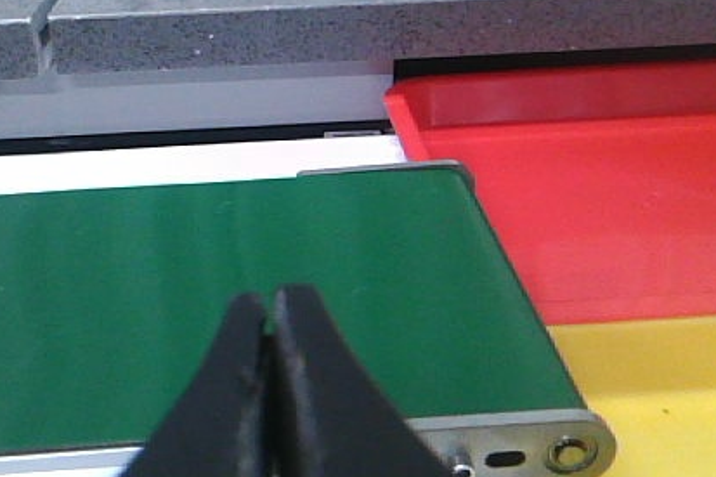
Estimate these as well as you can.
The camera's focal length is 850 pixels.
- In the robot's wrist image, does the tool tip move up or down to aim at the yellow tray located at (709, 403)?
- down
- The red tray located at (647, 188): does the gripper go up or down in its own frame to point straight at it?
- down
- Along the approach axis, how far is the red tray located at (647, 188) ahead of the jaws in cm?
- 33.4 cm
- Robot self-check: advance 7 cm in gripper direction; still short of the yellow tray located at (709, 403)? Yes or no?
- yes
